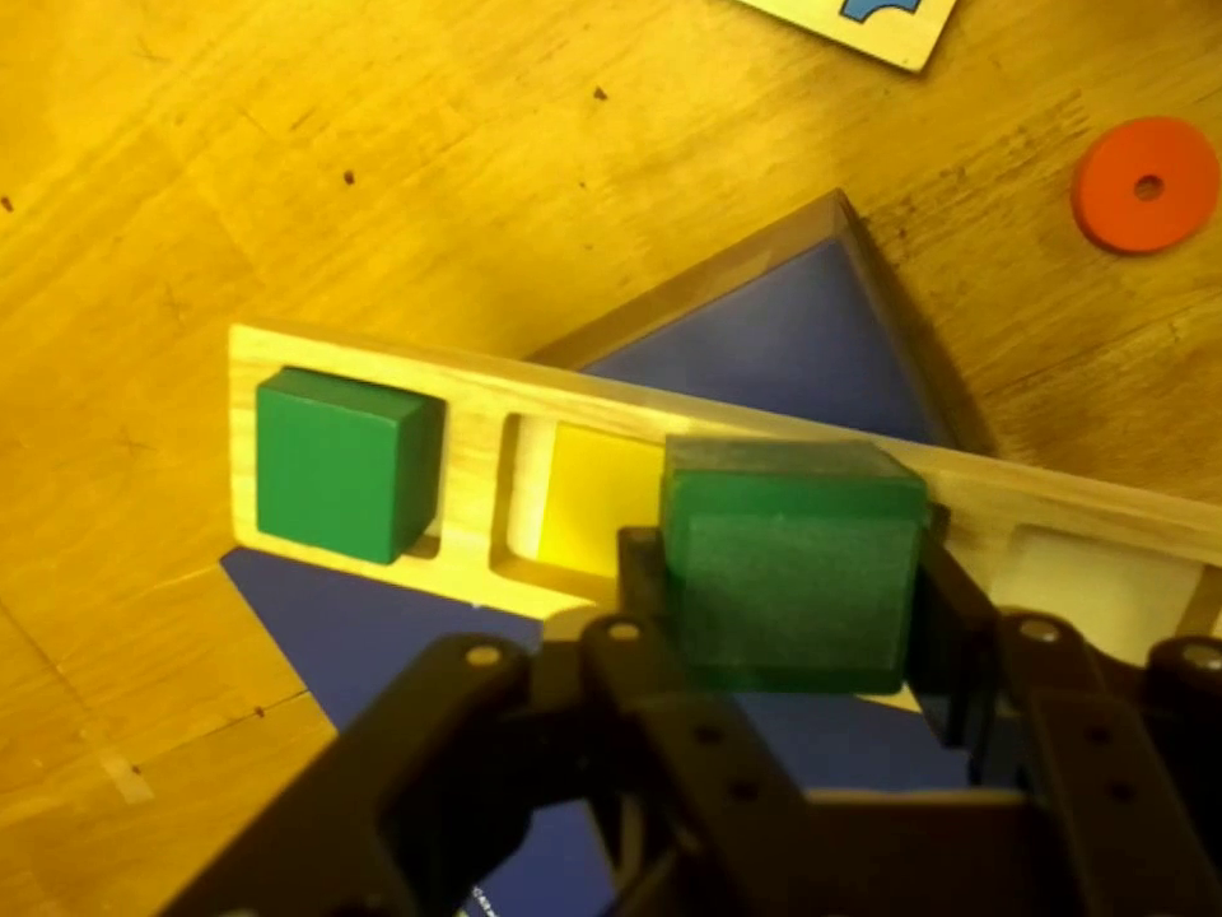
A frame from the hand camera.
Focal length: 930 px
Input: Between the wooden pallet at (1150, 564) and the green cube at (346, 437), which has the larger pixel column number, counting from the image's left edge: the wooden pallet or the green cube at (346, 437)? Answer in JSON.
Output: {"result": "the wooden pallet"}
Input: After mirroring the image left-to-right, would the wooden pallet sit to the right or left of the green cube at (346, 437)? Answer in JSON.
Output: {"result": "left"}
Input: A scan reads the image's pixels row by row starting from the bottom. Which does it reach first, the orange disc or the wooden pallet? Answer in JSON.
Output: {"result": "the wooden pallet"}
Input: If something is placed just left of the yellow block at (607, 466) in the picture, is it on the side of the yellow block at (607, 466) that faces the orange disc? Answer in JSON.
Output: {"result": "no"}
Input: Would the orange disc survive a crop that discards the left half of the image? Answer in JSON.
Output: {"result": "yes"}
